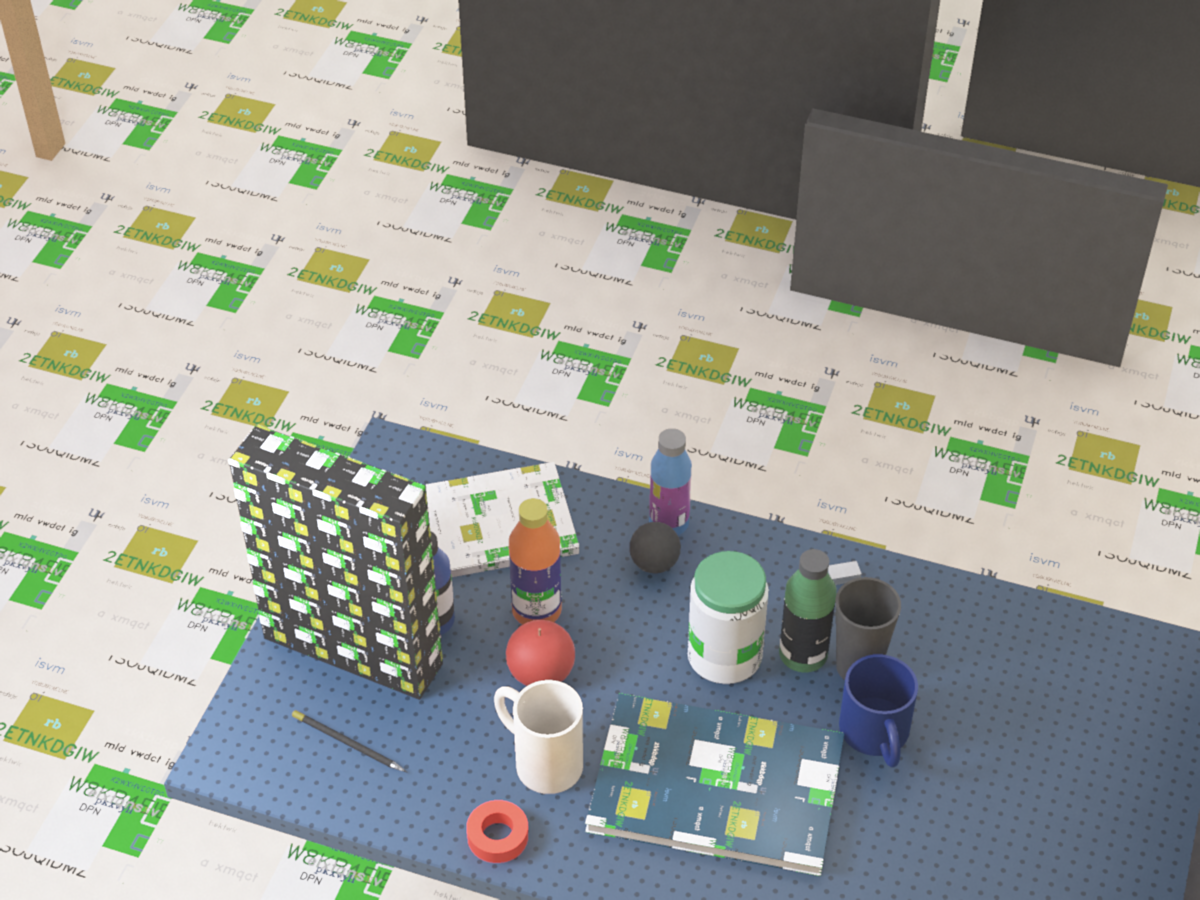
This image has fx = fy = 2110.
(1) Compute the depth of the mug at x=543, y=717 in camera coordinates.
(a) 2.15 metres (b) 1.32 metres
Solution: a
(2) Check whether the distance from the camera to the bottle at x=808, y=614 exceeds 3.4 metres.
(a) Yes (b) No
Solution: b
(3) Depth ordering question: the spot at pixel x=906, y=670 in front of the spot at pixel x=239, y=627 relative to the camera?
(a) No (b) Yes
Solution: b
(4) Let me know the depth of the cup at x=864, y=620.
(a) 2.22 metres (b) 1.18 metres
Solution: a
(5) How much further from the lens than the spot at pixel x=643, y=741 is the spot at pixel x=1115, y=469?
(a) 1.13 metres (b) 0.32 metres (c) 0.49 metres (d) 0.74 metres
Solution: a
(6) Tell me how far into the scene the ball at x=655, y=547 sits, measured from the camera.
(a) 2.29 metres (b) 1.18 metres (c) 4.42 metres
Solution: a
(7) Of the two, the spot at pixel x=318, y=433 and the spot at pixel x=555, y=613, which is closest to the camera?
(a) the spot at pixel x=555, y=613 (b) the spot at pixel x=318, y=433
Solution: a
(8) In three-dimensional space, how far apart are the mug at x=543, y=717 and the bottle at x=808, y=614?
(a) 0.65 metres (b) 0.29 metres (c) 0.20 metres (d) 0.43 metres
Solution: b
